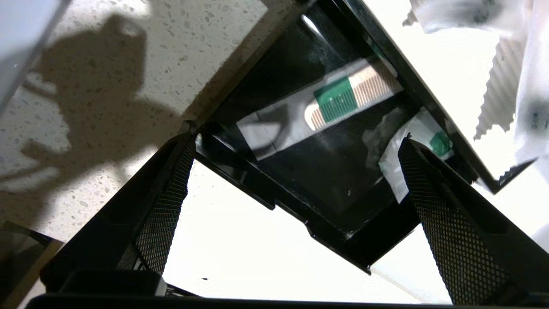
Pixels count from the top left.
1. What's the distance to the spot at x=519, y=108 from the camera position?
Roughly 16.9cm.
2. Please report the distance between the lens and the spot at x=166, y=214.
Roughly 9.8cm.
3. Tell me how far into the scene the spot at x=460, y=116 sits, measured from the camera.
Roughly 19.1cm.
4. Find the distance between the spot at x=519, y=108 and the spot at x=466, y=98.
Roughly 2.8cm.
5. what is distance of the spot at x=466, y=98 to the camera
Roughly 18.5cm.
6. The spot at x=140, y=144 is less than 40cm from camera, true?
Yes.
